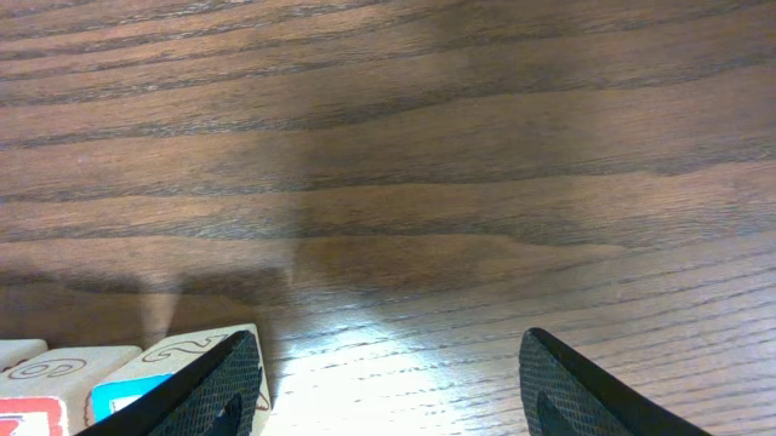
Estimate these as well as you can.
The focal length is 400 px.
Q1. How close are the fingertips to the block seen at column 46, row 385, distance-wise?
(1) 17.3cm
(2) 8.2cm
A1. 2

